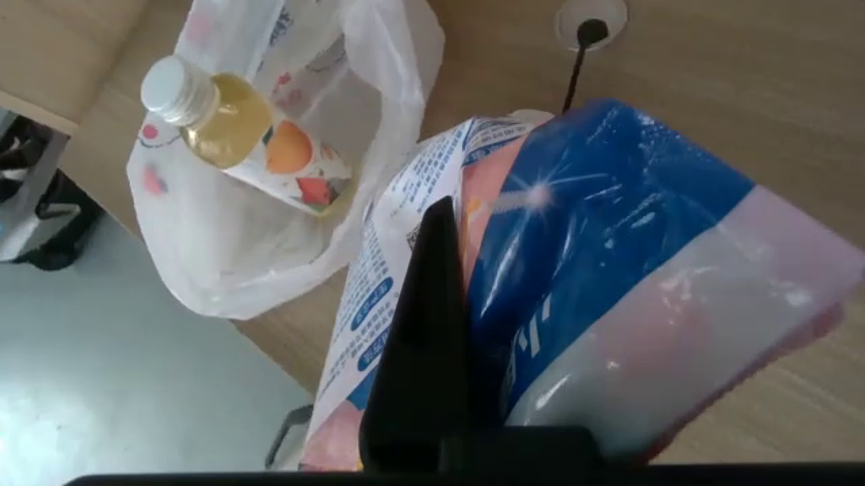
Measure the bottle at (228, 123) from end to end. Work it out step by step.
Actual span ≈ 17.5 cm
Opposite edges: (153, 65), (333, 205)
Span in the image = √((333 − 153)² + (205 − 65)²) = 228 px
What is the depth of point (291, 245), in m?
0.400
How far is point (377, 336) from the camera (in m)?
0.117
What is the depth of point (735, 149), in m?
0.303
